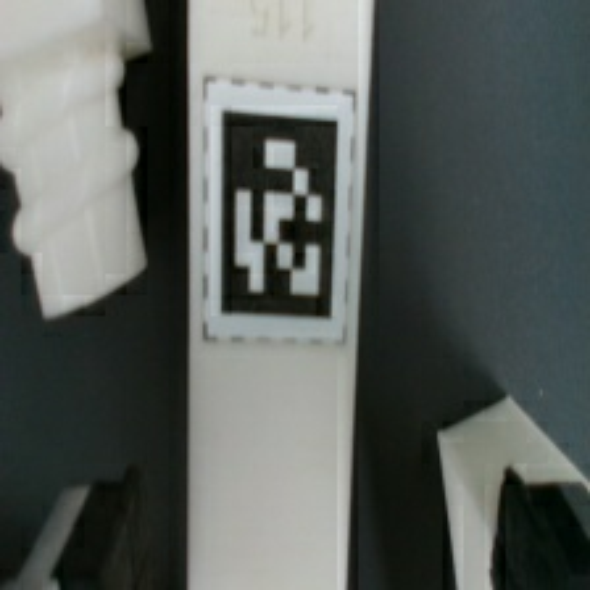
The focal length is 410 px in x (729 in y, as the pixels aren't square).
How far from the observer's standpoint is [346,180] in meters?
0.075

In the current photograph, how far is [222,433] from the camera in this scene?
7.9cm

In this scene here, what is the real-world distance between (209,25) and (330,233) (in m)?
0.029

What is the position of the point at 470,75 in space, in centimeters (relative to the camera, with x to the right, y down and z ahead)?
(4.2, -3.0, 10.3)

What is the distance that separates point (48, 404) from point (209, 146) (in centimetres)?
6.5

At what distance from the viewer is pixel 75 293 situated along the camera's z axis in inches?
3.12

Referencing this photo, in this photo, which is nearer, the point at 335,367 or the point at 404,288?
the point at 335,367

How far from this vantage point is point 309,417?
7.9 cm

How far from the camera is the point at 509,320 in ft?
0.365

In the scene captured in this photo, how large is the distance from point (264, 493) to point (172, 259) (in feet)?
0.140

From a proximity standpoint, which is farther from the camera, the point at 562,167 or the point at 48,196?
the point at 562,167

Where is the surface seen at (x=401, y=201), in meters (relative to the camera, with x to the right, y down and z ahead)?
(0.026, -0.013, 0.106)

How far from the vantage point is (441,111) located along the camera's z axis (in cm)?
10.4

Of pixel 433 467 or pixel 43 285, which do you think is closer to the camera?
pixel 43 285

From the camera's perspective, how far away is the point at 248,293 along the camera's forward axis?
0.249ft

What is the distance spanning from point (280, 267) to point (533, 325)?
0.076 metres

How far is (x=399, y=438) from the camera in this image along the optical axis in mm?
113

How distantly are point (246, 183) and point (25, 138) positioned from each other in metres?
0.040

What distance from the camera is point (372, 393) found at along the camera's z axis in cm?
11.1

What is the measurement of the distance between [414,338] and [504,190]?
3.1cm

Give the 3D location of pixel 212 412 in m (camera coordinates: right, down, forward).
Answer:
(-0.016, 0.013, 0.078)
